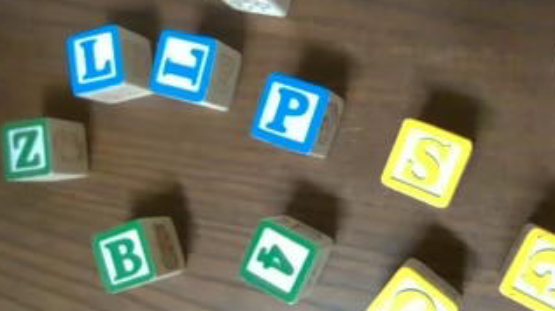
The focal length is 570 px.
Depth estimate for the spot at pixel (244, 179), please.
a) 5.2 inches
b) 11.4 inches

b

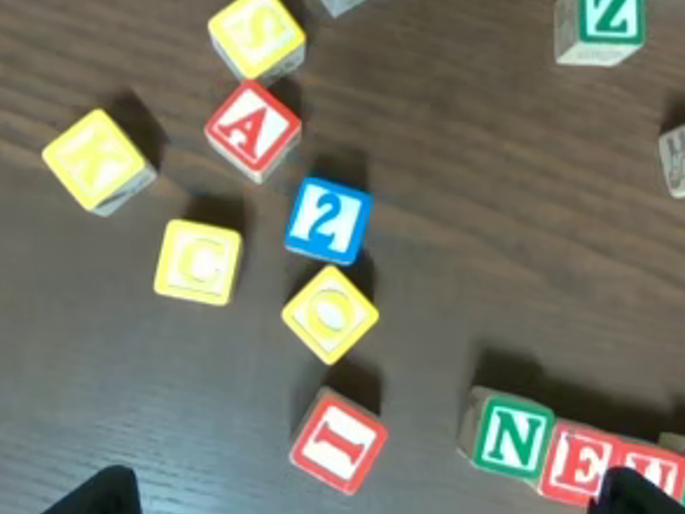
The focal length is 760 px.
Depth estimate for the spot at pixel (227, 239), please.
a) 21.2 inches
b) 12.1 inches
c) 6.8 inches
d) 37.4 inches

b

